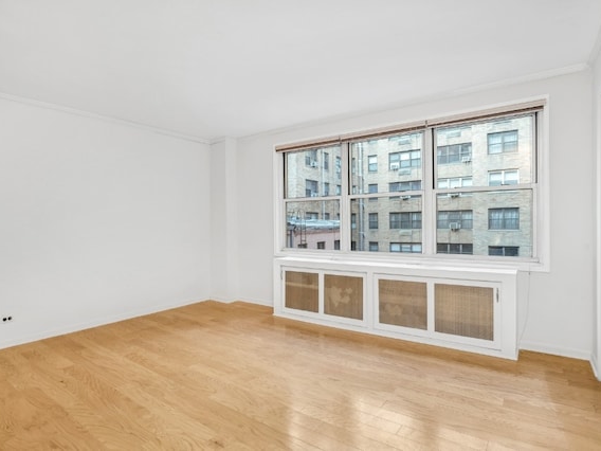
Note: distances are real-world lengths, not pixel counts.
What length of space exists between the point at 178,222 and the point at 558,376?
4.73 metres

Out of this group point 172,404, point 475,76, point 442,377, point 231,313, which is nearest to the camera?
point 172,404

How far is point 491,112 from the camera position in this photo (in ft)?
11.7

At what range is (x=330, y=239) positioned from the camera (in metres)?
4.90

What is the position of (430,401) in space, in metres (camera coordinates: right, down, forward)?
(0.90, 1.22, 2.48)

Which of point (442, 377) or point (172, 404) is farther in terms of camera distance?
point (442, 377)

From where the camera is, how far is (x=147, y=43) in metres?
2.63

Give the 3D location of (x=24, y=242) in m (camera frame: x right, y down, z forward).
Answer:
(-2.91, 0.18, 3.67)

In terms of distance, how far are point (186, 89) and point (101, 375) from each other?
2741 millimetres

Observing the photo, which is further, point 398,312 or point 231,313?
point 231,313

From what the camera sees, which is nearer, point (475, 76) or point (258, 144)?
point (475, 76)

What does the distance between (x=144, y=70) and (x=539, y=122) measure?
3681 mm

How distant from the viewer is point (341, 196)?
4.72m

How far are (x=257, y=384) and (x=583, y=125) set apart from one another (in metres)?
3.56

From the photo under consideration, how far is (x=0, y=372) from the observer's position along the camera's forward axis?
2956mm

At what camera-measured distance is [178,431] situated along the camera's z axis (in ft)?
6.98

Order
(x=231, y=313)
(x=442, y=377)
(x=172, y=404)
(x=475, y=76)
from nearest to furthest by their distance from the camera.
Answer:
(x=172, y=404) → (x=442, y=377) → (x=475, y=76) → (x=231, y=313)

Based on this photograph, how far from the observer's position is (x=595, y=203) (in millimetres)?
3046

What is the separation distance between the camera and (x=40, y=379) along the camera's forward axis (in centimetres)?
282

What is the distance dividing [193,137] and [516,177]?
434 centimetres

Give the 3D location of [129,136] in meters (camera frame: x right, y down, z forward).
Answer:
(-2.26, -1.18, 4.63)

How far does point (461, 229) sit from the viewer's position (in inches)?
151

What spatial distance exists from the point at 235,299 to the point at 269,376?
2.80 metres
